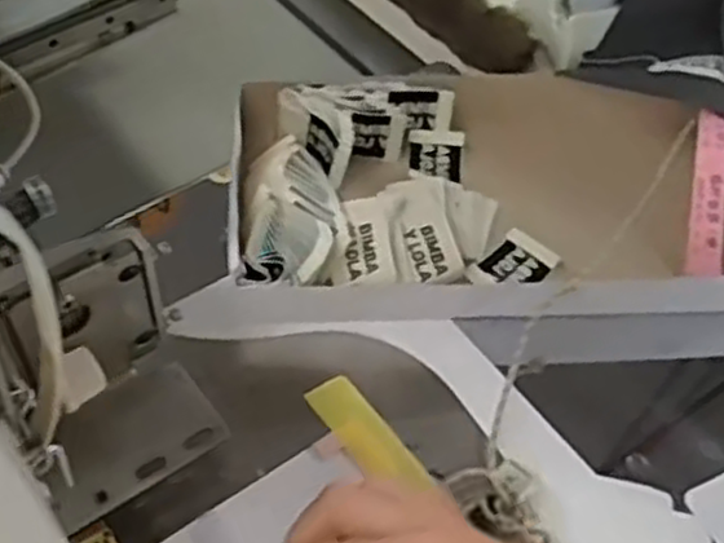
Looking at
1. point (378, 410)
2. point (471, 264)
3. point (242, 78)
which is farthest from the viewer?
point (242, 78)

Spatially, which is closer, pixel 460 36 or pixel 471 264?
pixel 471 264

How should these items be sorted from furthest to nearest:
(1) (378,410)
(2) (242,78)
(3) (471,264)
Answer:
(2) (242,78) > (3) (471,264) > (1) (378,410)

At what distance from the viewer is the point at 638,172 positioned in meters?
0.530

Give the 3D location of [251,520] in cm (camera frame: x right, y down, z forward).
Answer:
(-5.3, 11.7, 42.4)

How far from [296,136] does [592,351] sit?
0.697 ft

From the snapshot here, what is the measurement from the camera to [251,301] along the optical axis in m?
0.466

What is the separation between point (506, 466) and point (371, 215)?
6.34 inches

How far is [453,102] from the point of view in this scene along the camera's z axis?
568mm

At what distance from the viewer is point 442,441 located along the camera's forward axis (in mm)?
458

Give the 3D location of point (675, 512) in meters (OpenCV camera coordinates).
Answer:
(0.145, 0.113, 0.444)

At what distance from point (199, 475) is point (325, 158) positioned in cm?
21.0

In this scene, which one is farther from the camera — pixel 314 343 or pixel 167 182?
pixel 167 182

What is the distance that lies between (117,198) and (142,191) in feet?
0.053

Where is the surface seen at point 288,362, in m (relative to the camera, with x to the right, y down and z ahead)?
(-0.039, 0.048, 0.473)

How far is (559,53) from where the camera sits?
0.644 m

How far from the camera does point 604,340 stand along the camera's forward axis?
0.520m

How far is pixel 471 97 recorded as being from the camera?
56.6cm

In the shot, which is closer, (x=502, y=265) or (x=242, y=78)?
(x=502, y=265)

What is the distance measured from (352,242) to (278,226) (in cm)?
4.2

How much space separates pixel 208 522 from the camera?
42.2 centimetres

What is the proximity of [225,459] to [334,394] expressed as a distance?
6.4cm

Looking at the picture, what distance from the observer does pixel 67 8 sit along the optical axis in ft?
1.865
